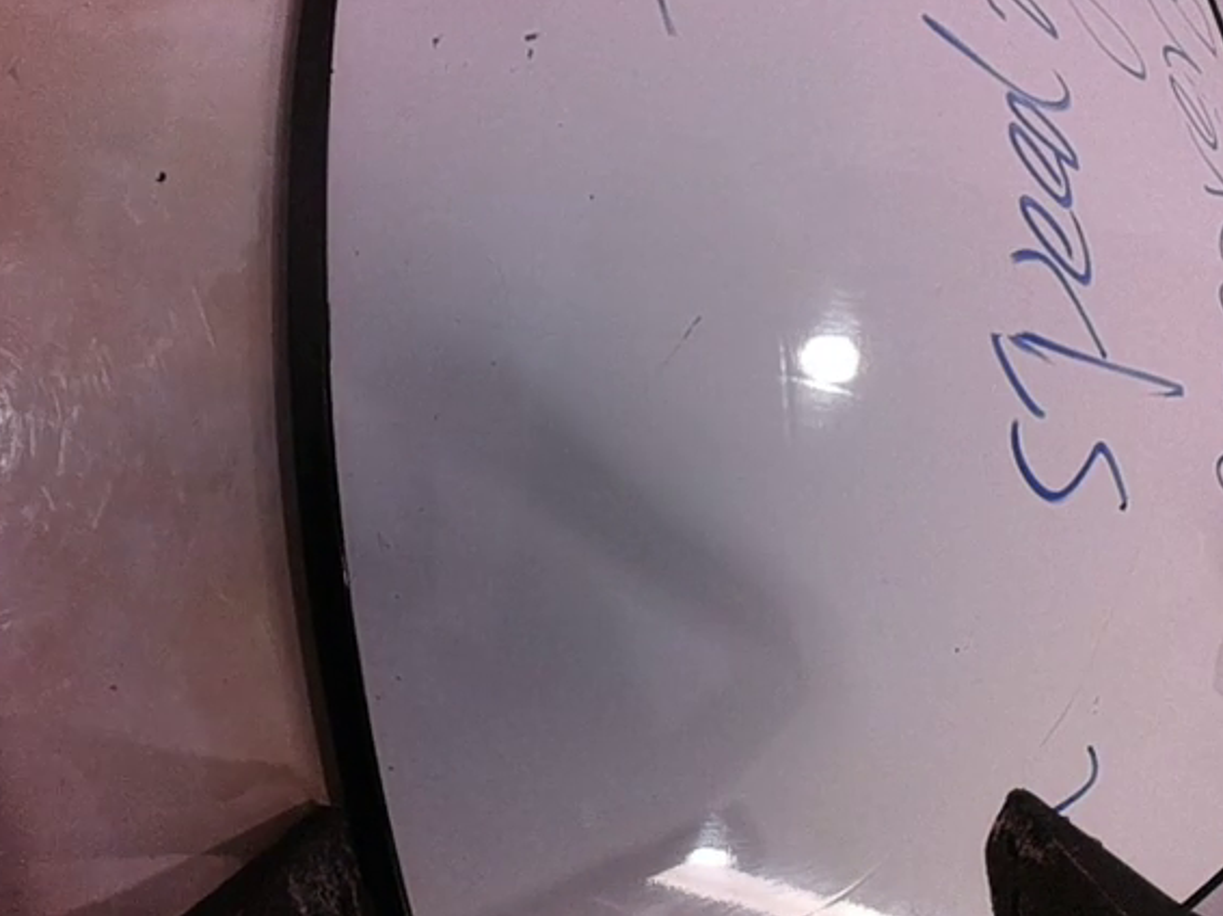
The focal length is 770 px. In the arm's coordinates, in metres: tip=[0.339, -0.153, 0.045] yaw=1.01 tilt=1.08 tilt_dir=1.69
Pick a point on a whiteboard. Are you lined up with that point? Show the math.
Whiteboard: pixel (824, 476)
Spot straight below the gripper: (546, 820)
Offset right in the image ≈ 0.048 m
Offset up in the image ≈ 0.055 m
Image right, in the arm's axes = (cos(yaw), sin(yaw)) = (cos(1.01), sin(1.01)) = (0.532, 0.847)
Image up, in the arm's axes = (-sin(yaw), cos(yaw)) = (-0.847, 0.532)
Move = offset right × image right + offset up × image up = 0.048 × (0.532, 0.847) + 0.055 × (-0.847, 0.532) = (-0.021, 0.070) m
New position = tip + move = (0.339, -0.153) + (-0.021, 0.070) = (0.318, -0.083) m
Length of the move = √((-0.021)² + 0.070²) = 0.073 m
Lined up (within 0.02 m)? 0.073 ≥ 0.02, so no
